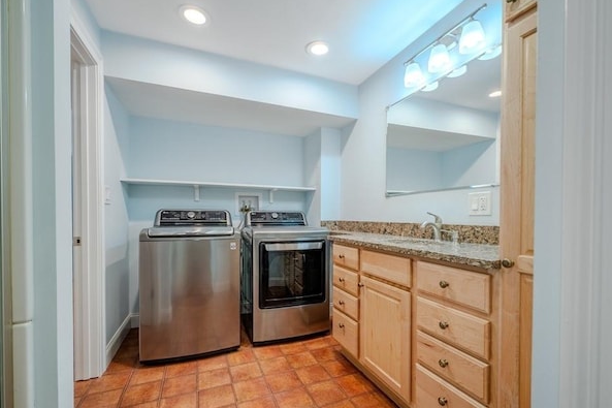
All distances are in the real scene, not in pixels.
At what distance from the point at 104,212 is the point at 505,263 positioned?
2.23m

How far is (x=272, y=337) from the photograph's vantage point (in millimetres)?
2098

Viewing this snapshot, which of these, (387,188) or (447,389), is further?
(387,188)

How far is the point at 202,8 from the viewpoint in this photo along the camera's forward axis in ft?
5.16

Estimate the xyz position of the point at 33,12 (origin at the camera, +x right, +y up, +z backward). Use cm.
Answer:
(-56, 39, -51)

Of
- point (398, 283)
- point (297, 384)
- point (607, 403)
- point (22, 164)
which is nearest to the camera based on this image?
point (607, 403)

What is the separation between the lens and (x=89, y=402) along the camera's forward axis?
144 centimetres

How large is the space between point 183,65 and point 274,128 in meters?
1.08

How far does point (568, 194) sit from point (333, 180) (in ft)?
7.93

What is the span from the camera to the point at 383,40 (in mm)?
1894

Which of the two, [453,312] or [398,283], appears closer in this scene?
[453,312]

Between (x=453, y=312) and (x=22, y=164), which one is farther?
(x=453, y=312)

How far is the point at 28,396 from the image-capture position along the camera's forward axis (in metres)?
0.49

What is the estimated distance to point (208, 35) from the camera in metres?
1.80

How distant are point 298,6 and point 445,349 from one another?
201 centimetres

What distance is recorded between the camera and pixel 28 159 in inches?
19.3

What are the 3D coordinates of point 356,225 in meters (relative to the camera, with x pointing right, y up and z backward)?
(0.50, -0.21, -2.52)

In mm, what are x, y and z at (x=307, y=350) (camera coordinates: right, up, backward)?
(9, -1144, -2025)

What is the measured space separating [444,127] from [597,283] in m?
1.60

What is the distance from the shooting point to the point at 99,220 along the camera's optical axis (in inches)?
65.2

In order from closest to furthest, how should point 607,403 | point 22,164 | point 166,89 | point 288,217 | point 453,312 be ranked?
point 607,403, point 22,164, point 453,312, point 166,89, point 288,217

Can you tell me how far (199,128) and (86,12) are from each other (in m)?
1.23

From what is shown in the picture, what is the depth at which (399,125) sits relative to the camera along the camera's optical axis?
206 centimetres
